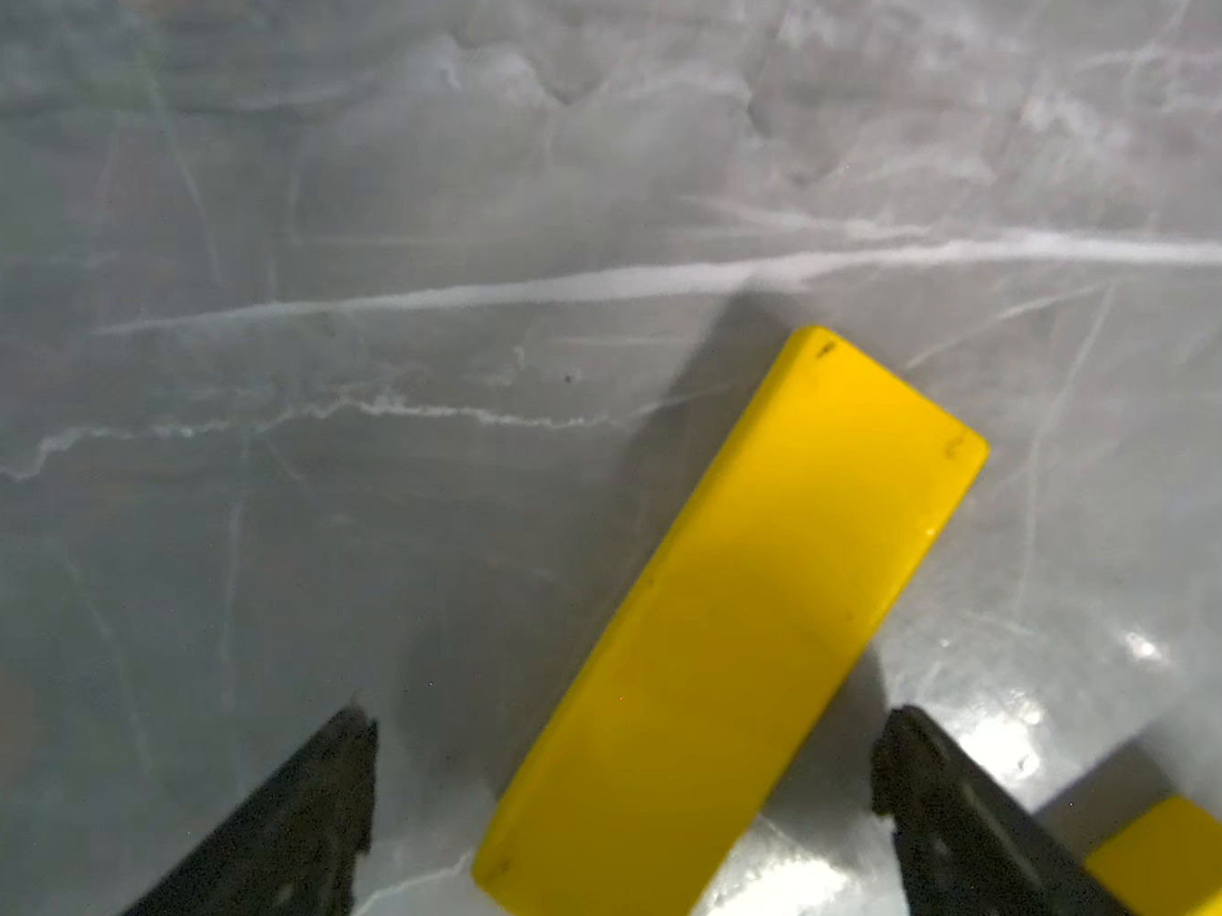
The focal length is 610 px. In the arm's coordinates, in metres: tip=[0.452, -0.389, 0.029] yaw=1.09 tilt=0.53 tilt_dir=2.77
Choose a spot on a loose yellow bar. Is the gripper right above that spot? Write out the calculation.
Loose yellow bar: at (741, 627)
Spot straight below the gripper: (640, 736)
Offset right in the picture ≈ 0.015 m
Offset up in the picture ≈ 0.019 m
Picture right, in the arm's axes = (cos(yaw), sin(yaw)) = (cos(1.09), sin(1.09)) = (0.462, 0.887)
Picture up, in the arm's axes = (-sin(yaw), cos(yaw)) = (-0.887, 0.462)
Move = offset right × picture right + offset up × picture up = 0.015 × (0.462, 0.887) + 0.019 × (-0.887, 0.462) = (-0.010, 0.022) m
Goal = tip + move = (0.452, -0.389) + (-0.010, 0.022) = (0.442, -0.367) m
Length of the move = √((-0.010)² + 0.022²) = 0.024 m
Lined up (within 0.02 m)? 0.024 ≥ 0.02, so no
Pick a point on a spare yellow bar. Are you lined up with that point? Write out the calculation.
Spare yellow bar: at (1192, 867)
Spot straight below the gripper: (640, 736)
Offset right in the picture ≈ 0.080 m
Offset up in the picture ≈ -0.013 m
Picture right, in the arm's axes = (cos(yaw), sin(yaw)) = (cos(1.09), sin(1.09)) = (0.462, 0.887)
Picture up, in the arm's axes = (-sin(yaw), cos(yaw)) = (-0.887, 0.462)
Move = offset right × picture right + offset up × picture up = 0.080 × (0.462, 0.887) + (-0.013) × (-0.887, 0.462) = (0.048, 0.065) m
Goal = tip + move = (0.452, -0.389) + (0.048, 0.065) = (0.500, -0.324) m
Length of the move = √(0.048² + 0.065²) = 0.081 m
Lined up (within 0.02 m)? 0.081 ≥ 0.02, so no
